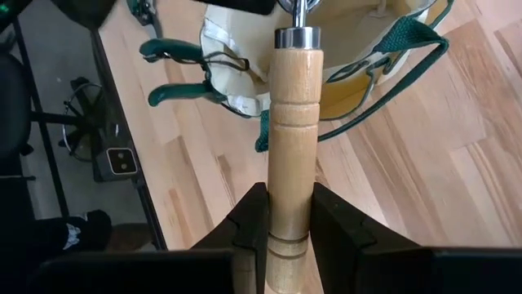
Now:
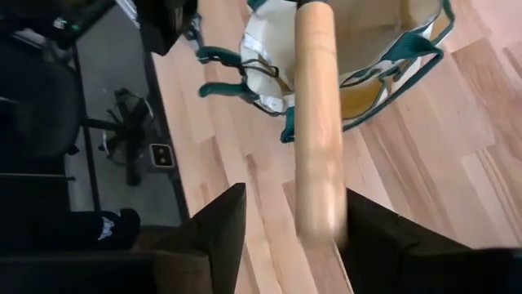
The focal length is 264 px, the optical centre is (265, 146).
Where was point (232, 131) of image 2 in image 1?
[201, 129]
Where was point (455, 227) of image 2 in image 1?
[446, 226]
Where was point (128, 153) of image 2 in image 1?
[92, 148]
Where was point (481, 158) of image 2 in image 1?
[472, 152]
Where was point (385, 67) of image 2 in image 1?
[374, 58]
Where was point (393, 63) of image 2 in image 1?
[383, 54]
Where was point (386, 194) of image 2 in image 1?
[373, 194]
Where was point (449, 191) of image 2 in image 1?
[439, 188]
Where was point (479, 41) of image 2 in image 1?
[470, 23]
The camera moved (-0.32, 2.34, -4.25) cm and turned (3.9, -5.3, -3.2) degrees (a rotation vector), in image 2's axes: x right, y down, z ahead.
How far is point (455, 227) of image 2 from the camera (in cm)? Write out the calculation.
In image 1: (446, 226)
Lens distortion: small
With the camera's turn undone = (446, 226) rotated by (-3.9, 5.3, 3.2) degrees = (484, 265)
Shift in y = 265 - 227 = 38 px
Pixels from centre = 265 - 146 = 119 px
Depth = (focal length · move down - pixels from centre · move ahead) / shift = (264 · 2.34 - 119 · (-4.25)) / 38 = (617.76 - (-505.75)) / 38 = 1123.51 / 38 = 29.6 cm
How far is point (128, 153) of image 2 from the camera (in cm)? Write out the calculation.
In image 1: (92, 148)
Lens distortion: small
With the camera's turn undone = (92, 148) rotated by (-3.9, 5.3, 3.2) degrees = (124, 157)
Shift in x = 124 - 128 = -4 px, too small to triangulate
Depth by eye ≈ 181.5 cm
